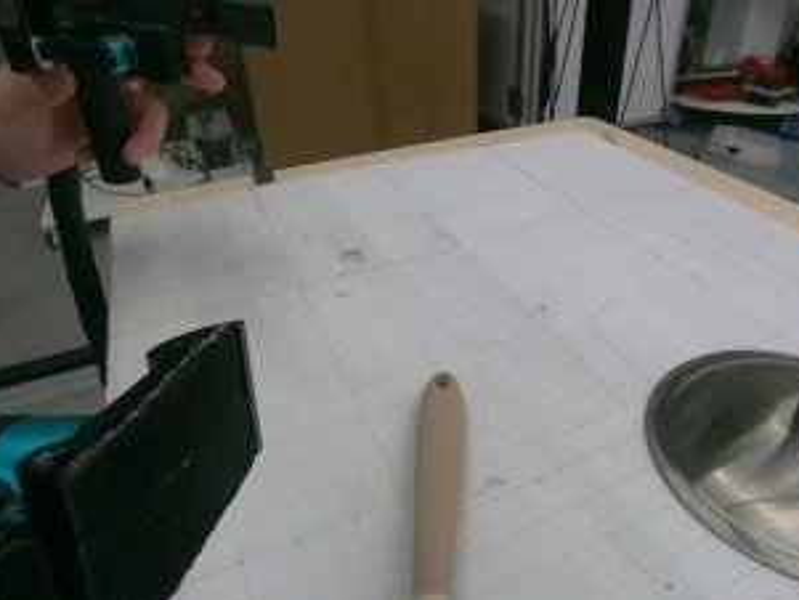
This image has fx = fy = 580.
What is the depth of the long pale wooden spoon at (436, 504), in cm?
24.5
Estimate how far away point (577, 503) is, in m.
0.26
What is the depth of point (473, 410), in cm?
30.5
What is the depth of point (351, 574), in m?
0.23
